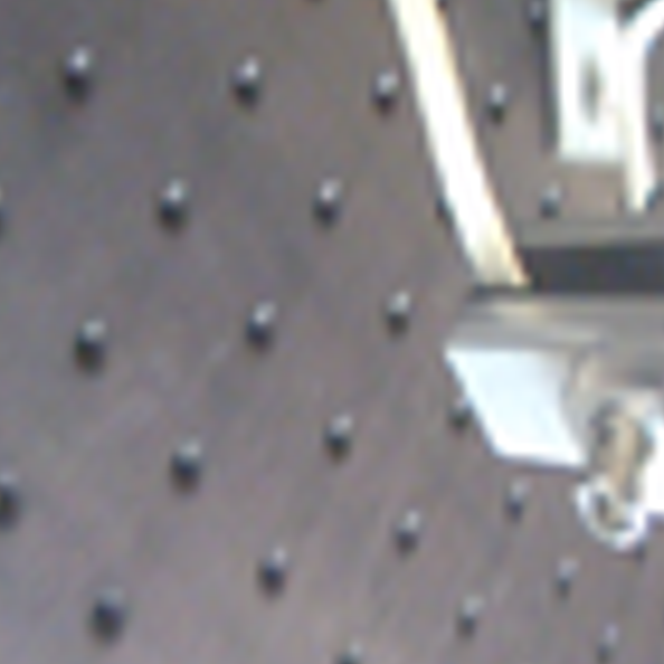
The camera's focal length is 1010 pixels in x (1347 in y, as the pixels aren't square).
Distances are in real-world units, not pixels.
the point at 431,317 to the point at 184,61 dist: 6.9 cm
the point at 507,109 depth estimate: 23.1 cm
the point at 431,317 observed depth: 21.4 cm
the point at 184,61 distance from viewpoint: 17.7 cm
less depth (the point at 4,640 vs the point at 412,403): the point at 4,640
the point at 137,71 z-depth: 17.1 cm
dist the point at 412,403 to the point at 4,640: 9.3 cm
